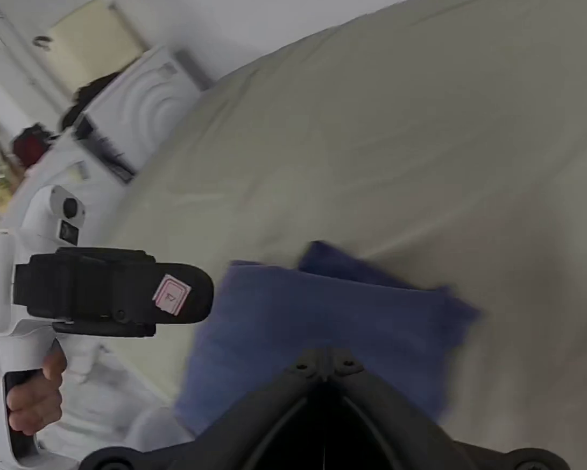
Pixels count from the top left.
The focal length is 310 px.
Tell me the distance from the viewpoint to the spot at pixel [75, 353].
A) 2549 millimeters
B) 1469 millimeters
B)
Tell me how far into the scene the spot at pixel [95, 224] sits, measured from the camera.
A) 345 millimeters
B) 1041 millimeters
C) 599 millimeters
B)
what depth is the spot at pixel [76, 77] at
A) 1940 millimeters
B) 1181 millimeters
B)
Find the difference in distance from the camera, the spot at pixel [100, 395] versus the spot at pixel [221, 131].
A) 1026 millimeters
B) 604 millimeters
B)
